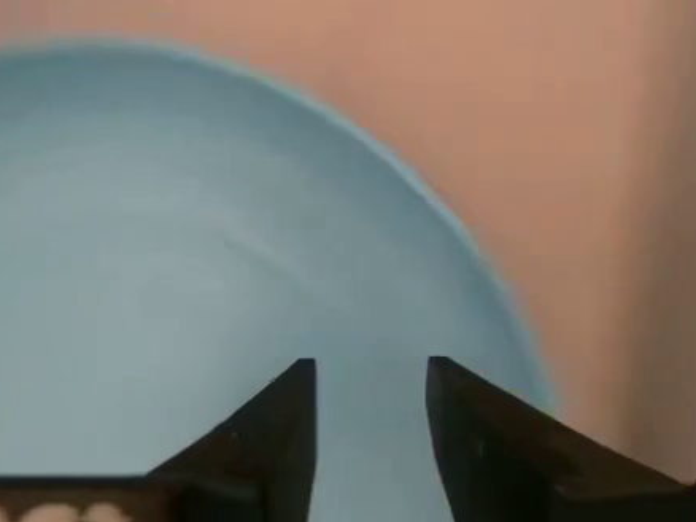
The plate at [104, 272] lies ahead of the gripper tips, along the gripper axis, by 0.059 meters.
The off-center distance of the plate at [104, 272] from the gripper centerline is 0.082 meters to the left.
In the end effector frame, the vertical misalignment between the approach axis and the plate at [104, 272] is 0.005 meters up.
